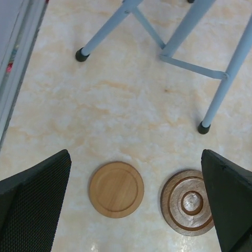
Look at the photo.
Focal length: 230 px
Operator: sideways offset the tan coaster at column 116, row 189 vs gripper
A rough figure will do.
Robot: 0.03 meters left.
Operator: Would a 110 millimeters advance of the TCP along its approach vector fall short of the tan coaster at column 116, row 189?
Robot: Nope.
